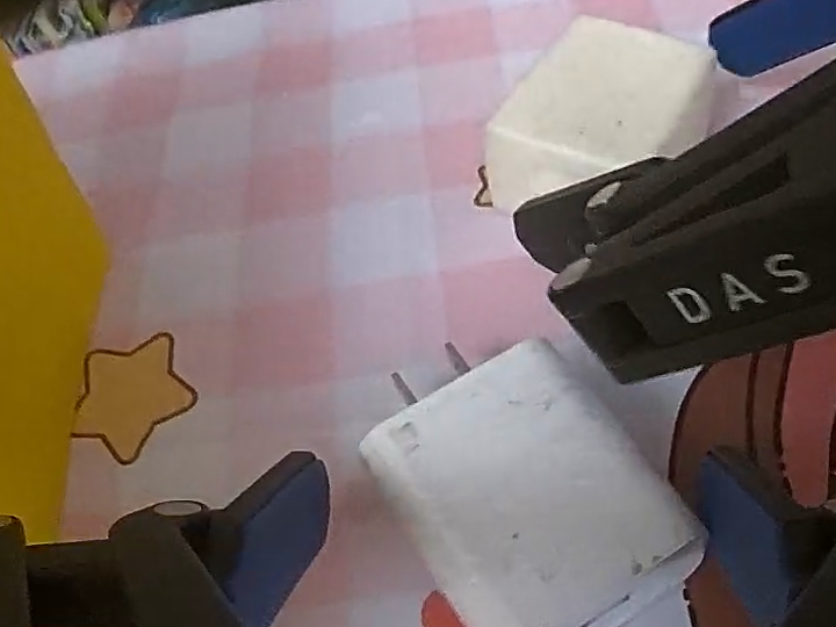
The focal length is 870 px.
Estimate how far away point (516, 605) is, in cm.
13.2
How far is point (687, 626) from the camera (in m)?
0.151
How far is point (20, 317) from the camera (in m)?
0.168
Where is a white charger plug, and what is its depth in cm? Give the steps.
Pixel: (548, 532)
Edges: (431, 570), (631, 440)
Size in the image = √((631 − 431)² + (570 − 440)²) = 239 px
Real size ≈ 4.1 cm
Depth = focal length × real size ÷ size in the image = 870 × 4.1 ÷ 239 = 14.9 cm
